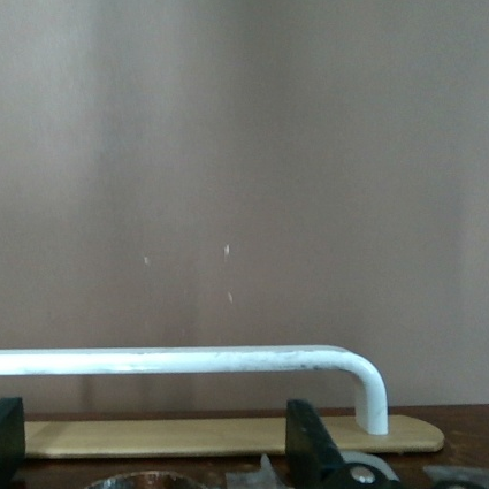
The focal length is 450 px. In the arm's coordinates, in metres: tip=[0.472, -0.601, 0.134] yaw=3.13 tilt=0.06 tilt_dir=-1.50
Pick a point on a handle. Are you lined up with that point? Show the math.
Handle: pixel (157, 360)
Where the gripper would land: (157, 413)
Error right in the image ~ 0.001 m
Error up in the image ~ 0.021 m
Image right, in the arm's axes = (cos(yaw), sin(yaw)) = (cos(3.13), sin(3.13)) = (-1.000, 0.012)
Image up, in the arm's axes = (-sin(yaw), cos(yaw)) = (-0.012, -1.000)
Move = error right * image right + error up * image up = 0.001 * (-1.000, 0.012) + 0.021 * (-0.012, -1.000) = (-0.001, -0.021) m
Target = tip + move = (0.472, -0.601) + (-0.001, -0.021) = (0.471, -0.622) m
Length of the move = sqrt((-0.001)**2 + (-0.021)**2) = 0.021 m
Lined up (within 0.02 m)? 0.021 >= 0.02, so no
